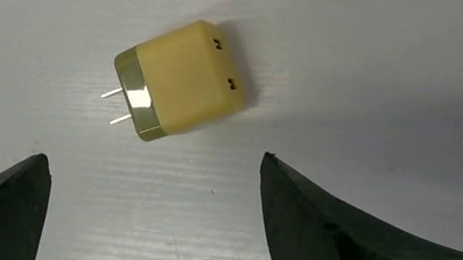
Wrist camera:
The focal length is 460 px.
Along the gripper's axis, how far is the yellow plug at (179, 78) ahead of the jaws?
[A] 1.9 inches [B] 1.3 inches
A
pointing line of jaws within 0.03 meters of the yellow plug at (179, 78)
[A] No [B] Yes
B
